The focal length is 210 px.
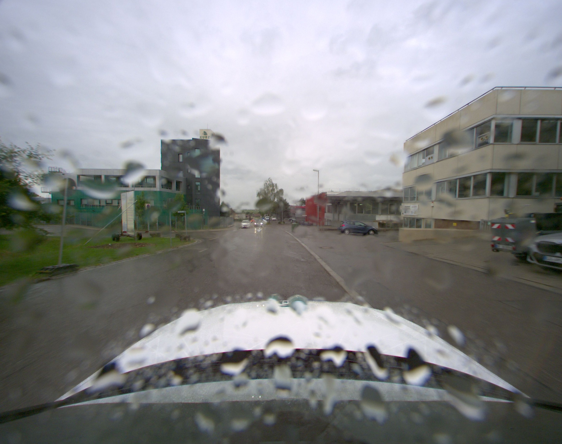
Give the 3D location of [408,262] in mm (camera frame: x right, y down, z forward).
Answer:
(4114, 1377, 6982)

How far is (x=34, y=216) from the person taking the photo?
6.84 meters

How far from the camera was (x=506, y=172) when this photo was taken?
1334 centimetres

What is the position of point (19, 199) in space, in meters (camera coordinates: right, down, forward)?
(-8.68, -0.68, 6.88)

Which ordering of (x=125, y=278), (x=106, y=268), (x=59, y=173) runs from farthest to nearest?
(x=59, y=173), (x=106, y=268), (x=125, y=278)

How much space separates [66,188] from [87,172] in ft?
159

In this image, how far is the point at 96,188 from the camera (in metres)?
41.9

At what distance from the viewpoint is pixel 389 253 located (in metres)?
9.02

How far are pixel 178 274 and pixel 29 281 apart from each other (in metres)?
3.89

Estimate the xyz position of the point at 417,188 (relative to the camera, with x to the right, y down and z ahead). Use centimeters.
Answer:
(1298, -314, 2067)

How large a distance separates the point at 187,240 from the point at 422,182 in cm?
2131

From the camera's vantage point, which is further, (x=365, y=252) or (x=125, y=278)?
(x=365, y=252)

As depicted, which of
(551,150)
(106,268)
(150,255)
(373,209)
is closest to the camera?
(106,268)

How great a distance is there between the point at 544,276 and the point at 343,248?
6.51 m

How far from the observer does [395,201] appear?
115 feet

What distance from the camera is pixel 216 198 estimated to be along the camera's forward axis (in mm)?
53292

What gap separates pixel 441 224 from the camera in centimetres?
1743

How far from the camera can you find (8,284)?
530 cm

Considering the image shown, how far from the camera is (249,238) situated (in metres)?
17.9

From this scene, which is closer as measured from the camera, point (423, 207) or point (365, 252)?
point (365, 252)

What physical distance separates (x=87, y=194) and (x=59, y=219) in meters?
47.2

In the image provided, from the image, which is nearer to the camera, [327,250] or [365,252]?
[365,252]

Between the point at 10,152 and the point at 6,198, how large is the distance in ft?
4.78
